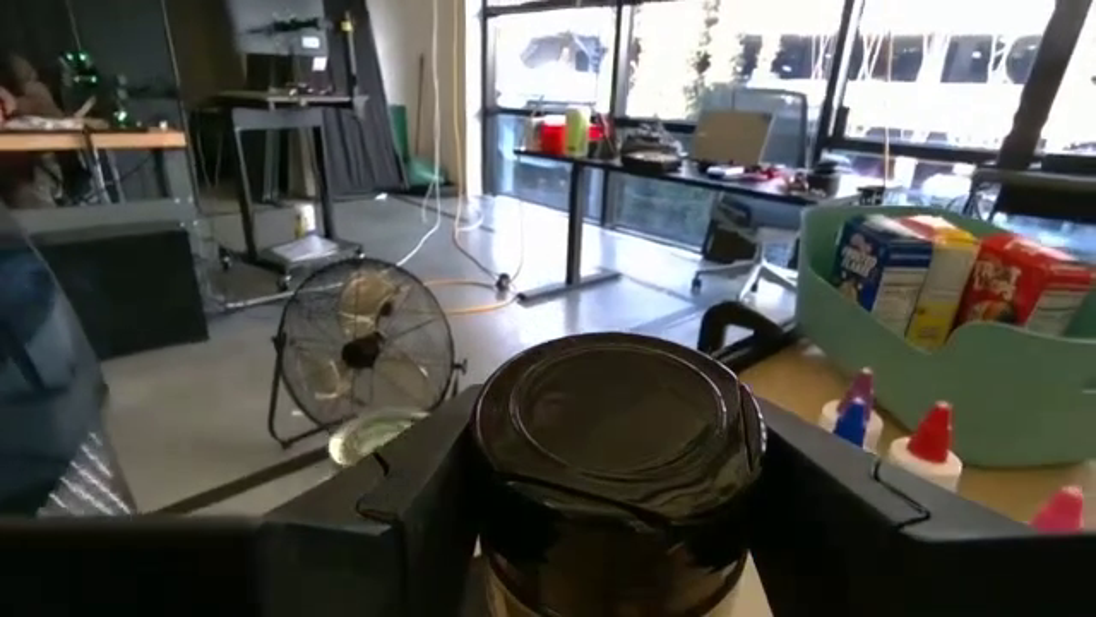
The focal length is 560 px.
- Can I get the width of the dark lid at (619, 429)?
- approximately 1.7 in
